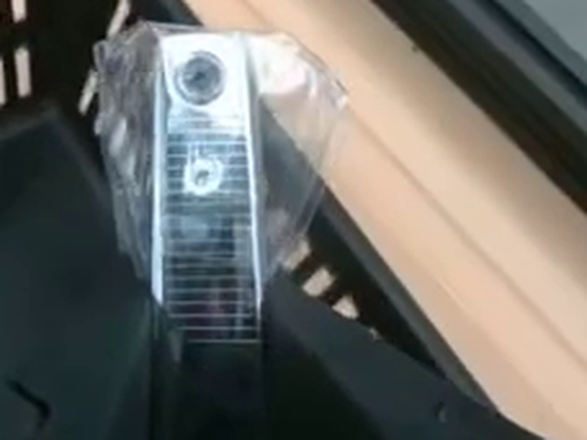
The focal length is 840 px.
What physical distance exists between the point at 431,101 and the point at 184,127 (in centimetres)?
15.5

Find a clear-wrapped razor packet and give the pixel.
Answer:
(207, 191)

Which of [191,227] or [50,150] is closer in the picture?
[191,227]

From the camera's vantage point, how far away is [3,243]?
0.597 ft

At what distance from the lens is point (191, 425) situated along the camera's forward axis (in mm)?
95

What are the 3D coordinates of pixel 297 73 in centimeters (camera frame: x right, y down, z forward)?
(0.0, -1.9, 10.6)

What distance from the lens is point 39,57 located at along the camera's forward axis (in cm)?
18.4

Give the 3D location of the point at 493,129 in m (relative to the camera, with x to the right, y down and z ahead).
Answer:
(0.054, -0.026, 0.248)

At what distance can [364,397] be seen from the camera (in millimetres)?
76

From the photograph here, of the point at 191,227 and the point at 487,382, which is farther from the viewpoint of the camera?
the point at 487,382

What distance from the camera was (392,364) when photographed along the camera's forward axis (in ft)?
0.28

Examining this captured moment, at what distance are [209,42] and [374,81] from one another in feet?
0.48

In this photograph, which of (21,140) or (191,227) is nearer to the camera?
(191,227)

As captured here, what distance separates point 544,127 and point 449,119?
2.4 cm

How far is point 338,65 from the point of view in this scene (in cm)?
24.2

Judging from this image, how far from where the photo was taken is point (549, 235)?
0.24 metres

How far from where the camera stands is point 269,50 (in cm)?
10.4
